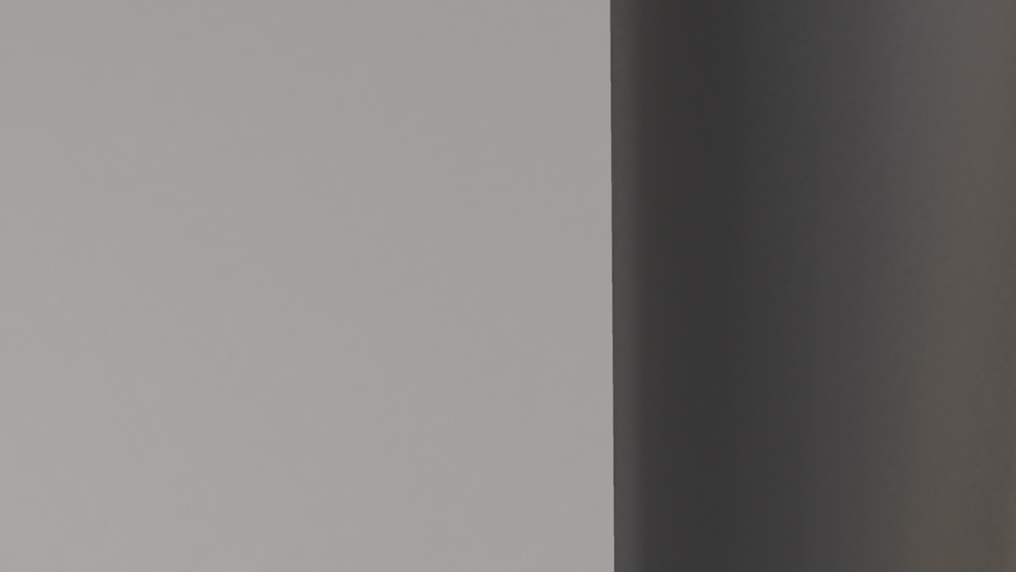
Operator: Give the depth of pixel 62,324 relative to the camera.
(a) 1.23 meters
(b) 10.12 meters
(c) 2.48 meters
(d) 5.01 meters
Robot: c
Operator: Distance from camera: which is greater, pixel 79,52 or pixel 777,197?
(a) pixel 777,197
(b) pixel 79,52
Robot: b
Operator: Give me the range from the camera to pixel 422,332.
(a) 10.30 meters
(b) 2.48 meters
(c) 5.05 meters
Robot: b
Operator: What distance separates pixel 80,493 from the camera?
(a) 2.29 meters
(b) 4.65 meters
Robot: a
Operator: What's the z-distance of pixel 608,319 from the camera?
(a) 2.50 meters
(b) 4.79 meters
Robot: a
Operator: How far away from the viewer does pixel 420,521 sit?
(a) 2.27 meters
(b) 1.07 meters
Robot: a
